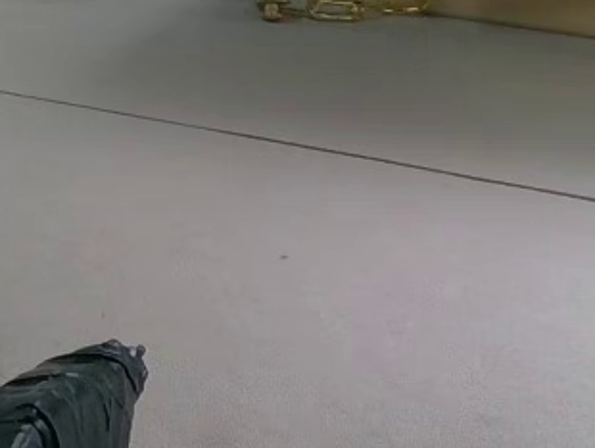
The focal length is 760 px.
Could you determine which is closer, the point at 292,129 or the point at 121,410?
the point at 121,410

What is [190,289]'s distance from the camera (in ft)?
0.543

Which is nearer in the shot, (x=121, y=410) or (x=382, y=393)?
(x=121, y=410)

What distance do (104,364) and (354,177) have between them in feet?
0.422

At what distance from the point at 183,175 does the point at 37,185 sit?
0.037 meters

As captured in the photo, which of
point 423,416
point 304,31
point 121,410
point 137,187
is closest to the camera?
point 121,410

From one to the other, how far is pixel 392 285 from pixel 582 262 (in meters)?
0.051

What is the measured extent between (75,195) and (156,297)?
0.142 ft

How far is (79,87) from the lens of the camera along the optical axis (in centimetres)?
23.8

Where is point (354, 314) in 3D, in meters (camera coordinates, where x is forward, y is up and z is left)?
(0.165, -0.020, -0.012)

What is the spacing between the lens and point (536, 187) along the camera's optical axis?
8.47 inches

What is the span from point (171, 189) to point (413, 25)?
0.523 feet

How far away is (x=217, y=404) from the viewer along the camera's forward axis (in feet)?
0.459

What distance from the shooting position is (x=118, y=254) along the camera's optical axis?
172 mm

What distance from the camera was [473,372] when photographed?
0.153 meters

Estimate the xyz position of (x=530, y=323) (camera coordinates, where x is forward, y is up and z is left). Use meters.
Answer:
(0.168, -0.023, -0.052)

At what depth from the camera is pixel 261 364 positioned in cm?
15.0

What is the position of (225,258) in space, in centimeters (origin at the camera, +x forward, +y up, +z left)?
(17.6, -0.8, 1.7)

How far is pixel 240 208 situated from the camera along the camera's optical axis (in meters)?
0.193

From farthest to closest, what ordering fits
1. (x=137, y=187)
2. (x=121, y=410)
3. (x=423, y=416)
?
1. (x=137, y=187)
2. (x=423, y=416)
3. (x=121, y=410)

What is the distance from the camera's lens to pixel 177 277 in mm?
168

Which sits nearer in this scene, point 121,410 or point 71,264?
point 121,410
